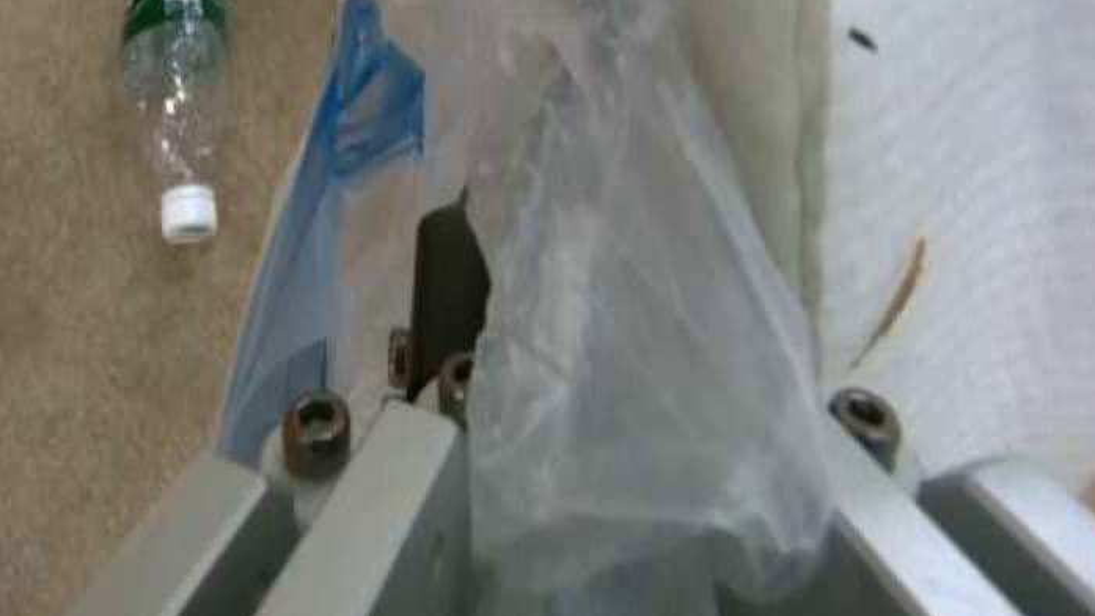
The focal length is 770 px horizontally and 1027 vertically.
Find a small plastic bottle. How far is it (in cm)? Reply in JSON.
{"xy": [175, 55], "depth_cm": 43.5}
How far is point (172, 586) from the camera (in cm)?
7.3
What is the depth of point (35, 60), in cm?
47.4
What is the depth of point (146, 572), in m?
0.075
